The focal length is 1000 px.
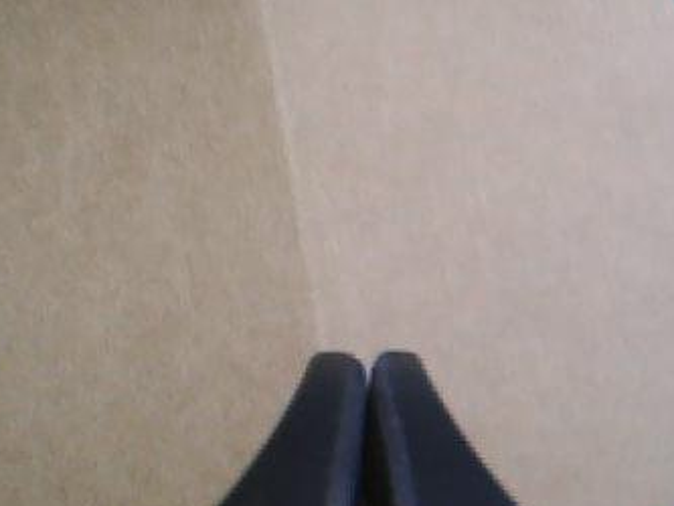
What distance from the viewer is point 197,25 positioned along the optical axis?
1.248ft

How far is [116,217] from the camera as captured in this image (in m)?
0.342

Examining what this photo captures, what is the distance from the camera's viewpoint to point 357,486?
0.099 meters

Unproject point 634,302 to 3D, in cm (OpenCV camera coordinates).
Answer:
(10.1, 1.7, 34.2)

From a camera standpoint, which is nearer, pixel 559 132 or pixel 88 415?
pixel 88 415

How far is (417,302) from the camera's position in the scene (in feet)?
1.104

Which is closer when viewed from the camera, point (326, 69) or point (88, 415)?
point (88, 415)

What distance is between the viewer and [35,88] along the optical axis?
0.363 meters

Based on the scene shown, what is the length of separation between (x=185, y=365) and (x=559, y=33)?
0.197 metres

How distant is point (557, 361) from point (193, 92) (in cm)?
16.1

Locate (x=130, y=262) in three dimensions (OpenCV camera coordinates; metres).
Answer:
(-0.069, 0.003, 0.335)

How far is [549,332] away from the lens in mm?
335

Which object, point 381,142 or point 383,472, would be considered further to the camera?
point 381,142

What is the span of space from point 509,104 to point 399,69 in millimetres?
44

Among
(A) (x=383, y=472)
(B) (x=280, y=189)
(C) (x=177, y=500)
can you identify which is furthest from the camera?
(B) (x=280, y=189)

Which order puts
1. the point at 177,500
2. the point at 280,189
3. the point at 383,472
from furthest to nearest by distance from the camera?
the point at 280,189 → the point at 177,500 → the point at 383,472

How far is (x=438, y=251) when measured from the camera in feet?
1.134

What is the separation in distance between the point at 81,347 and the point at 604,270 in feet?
0.578

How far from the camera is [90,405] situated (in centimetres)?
31.4

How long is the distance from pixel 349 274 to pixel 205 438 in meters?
0.071

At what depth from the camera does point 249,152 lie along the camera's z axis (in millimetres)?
357

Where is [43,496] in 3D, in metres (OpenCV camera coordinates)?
(-0.086, 0.071, 0.303)

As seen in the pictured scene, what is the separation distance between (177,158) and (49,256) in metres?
0.055
